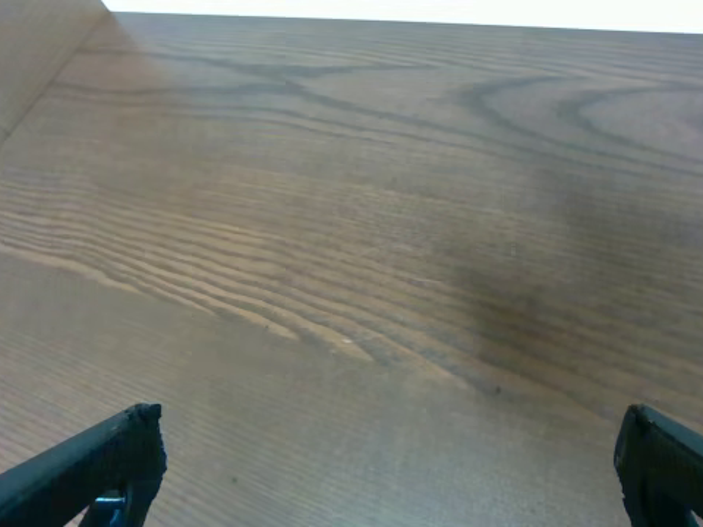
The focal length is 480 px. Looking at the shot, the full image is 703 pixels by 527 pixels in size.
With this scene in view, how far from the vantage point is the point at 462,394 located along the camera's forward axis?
0.31 m

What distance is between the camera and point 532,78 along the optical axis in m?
0.41

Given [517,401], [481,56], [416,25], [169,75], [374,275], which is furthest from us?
[169,75]

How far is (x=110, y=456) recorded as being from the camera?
84 mm

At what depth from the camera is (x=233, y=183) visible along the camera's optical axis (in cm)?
45.0

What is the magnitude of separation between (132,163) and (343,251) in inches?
10.39

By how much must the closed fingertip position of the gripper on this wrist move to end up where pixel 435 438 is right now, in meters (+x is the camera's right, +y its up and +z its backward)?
(0.049, -0.078, -0.206)

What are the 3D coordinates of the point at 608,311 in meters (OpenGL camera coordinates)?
(0.172, -0.032, -0.306)

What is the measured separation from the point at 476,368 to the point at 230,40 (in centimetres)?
46.3

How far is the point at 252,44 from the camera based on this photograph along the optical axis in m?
0.54

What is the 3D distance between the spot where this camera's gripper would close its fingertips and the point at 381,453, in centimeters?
23.0

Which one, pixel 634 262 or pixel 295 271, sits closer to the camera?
pixel 634 262

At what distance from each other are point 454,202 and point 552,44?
0.622 ft

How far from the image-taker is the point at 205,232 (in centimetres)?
43.2

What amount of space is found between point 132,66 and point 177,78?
0.256 feet

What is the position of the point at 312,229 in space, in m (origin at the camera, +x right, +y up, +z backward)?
(-0.032, 0.029, -0.402)

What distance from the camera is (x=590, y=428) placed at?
278mm

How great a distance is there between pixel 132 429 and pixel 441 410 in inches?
9.74

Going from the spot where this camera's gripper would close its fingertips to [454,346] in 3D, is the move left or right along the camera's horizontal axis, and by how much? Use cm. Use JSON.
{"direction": "right", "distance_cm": 6.6}

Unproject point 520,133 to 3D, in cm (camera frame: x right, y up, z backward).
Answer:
(14.2, 10.9, -38.9)

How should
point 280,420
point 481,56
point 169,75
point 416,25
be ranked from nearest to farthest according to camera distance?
point 280,420 → point 481,56 → point 416,25 → point 169,75

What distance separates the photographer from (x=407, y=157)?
1.345 feet

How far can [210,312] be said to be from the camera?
39.2 centimetres

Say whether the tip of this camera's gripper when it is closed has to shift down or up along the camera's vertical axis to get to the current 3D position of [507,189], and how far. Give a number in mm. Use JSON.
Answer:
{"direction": "up", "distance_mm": 92}

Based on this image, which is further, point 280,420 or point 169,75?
point 169,75

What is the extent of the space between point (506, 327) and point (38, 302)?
40.8 centimetres

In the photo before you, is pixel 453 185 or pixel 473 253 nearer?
pixel 473 253
